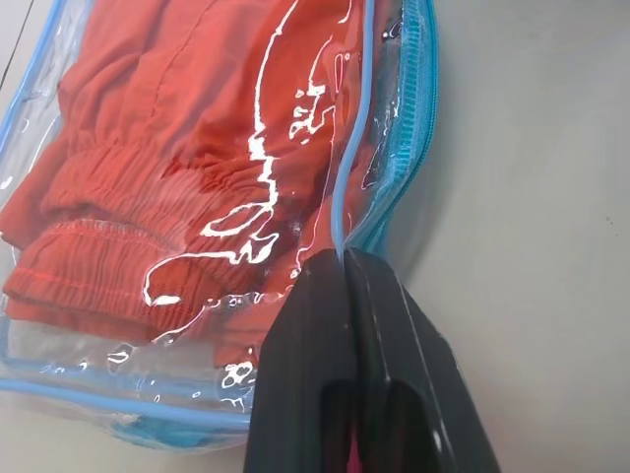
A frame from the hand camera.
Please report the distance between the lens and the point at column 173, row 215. Looks like 5.1 inches.
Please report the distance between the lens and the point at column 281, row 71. Looks like 5.3 inches.
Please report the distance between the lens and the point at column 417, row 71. Looks like 4.5 inches.
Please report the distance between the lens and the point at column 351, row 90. Looks like 4.6 inches.
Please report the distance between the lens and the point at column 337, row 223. Looks like 3.8 inches.
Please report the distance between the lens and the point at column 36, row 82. Looks like 7.5 inches.
